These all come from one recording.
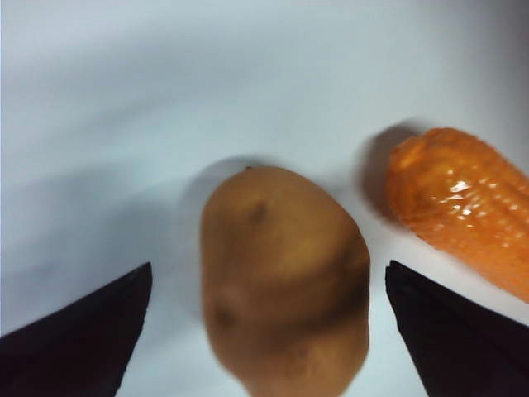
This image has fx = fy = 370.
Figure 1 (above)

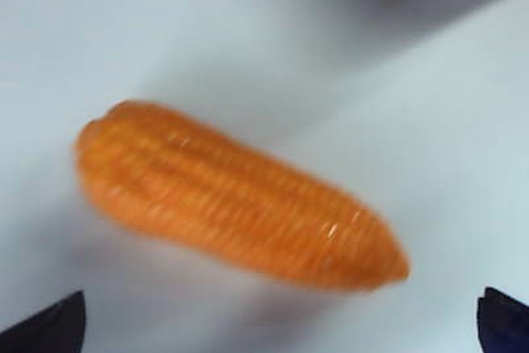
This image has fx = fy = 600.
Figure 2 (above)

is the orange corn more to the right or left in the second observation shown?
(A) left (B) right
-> (A)
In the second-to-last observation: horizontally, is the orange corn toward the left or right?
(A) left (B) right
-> (B)
